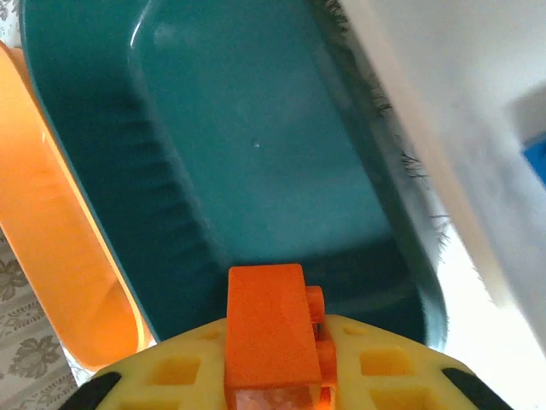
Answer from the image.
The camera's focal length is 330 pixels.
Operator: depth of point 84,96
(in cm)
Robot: around 20.6 cm
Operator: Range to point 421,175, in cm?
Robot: around 14.9 cm
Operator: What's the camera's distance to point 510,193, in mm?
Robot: around 122 mm
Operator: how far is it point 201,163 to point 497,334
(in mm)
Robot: around 188 mm
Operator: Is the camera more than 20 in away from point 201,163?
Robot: no
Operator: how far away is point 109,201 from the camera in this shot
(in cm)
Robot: around 19.8 cm
